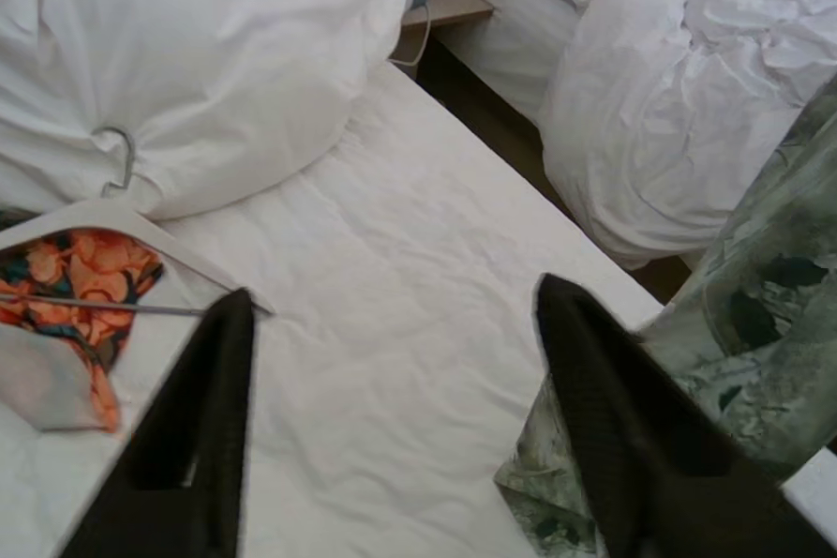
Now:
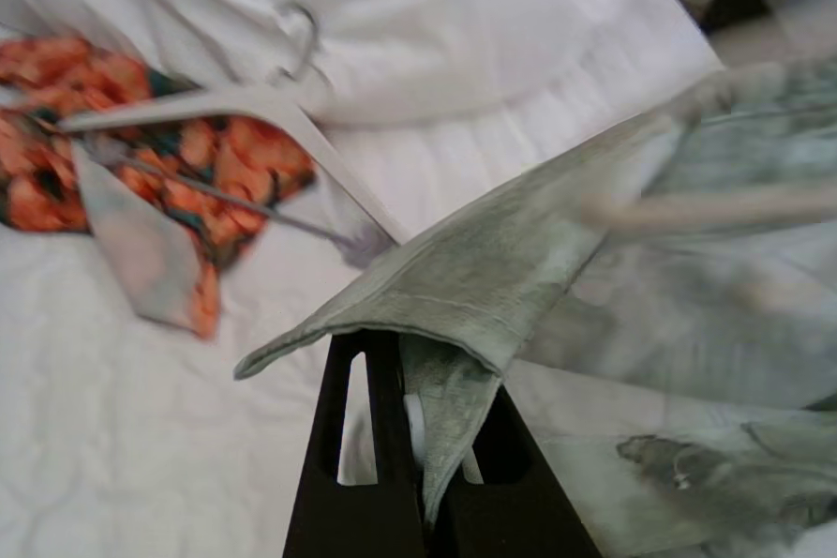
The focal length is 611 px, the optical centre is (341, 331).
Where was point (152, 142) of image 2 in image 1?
out of view
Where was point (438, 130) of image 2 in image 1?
[253, 204]
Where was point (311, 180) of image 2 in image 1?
[161, 270]
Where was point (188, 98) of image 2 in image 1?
[26, 226]
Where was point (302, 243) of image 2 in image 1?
[170, 325]
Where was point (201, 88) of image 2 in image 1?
[35, 214]
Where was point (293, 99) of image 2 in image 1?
[128, 206]
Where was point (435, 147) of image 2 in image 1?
[255, 218]
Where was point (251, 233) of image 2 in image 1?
[124, 328]
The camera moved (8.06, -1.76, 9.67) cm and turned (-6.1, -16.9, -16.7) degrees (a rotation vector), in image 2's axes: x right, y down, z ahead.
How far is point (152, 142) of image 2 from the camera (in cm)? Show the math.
Match in image 1: out of view, so can't triangulate
Depth by eye: about 71.3 cm
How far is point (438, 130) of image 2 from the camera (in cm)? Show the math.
Match in image 1: (253, 204)
Lens distortion: small
With the camera's turn undone = (253, 204) rotated by (6.1, 16.9, 16.7) degrees = (484, 139)
Shift in x = 484 - 438 = 46 px
Pixels from centre = 484 - 341 = 143 px
Depth = (focal length * move right - pixels from centre * move ahead) / shift = (611 * 8.06 - 143 * 9.67) / 46 = (4924.66 - 1382.81) / 46 = 3541.85 / 46 = 77.0 cm
